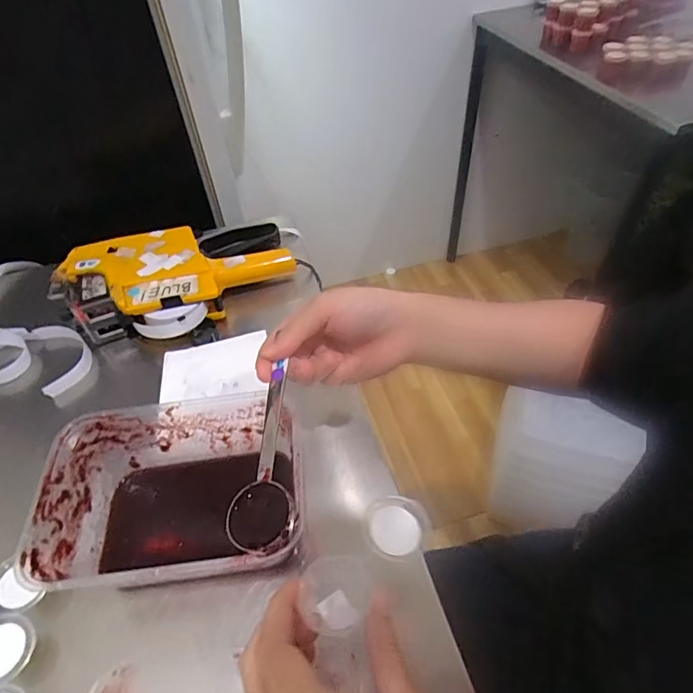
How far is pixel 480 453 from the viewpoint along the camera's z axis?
117.5 cm

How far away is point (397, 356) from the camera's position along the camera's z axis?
0.345m

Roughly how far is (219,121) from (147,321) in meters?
0.282

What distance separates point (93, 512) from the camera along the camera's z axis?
33.7cm

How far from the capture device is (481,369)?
14.90 inches

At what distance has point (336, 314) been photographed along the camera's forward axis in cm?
32.3

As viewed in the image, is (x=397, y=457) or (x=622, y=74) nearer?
(x=622, y=74)

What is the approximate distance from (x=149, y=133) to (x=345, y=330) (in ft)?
1.471

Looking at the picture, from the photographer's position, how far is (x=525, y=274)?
4.946ft

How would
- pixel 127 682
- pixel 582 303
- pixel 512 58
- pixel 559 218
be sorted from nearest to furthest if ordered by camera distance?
pixel 127 682, pixel 582 303, pixel 512 58, pixel 559 218

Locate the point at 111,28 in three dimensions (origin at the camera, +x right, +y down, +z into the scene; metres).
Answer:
(-0.255, -0.345, 0.501)

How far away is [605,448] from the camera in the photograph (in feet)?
2.429

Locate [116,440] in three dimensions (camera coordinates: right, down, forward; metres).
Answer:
(-0.174, 0.071, 0.350)

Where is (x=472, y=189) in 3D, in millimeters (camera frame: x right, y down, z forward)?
(387, -481, 1413)

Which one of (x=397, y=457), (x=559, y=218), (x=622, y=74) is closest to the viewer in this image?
(x=622, y=74)

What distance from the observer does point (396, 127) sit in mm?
1265

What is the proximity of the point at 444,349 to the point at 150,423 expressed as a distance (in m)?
0.229

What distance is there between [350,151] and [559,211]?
0.698m

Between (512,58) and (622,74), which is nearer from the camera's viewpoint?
(622,74)

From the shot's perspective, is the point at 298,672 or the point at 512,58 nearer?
the point at 298,672

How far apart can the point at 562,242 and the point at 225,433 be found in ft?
5.164

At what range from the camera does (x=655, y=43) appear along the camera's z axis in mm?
814

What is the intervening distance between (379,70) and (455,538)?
1061 millimetres
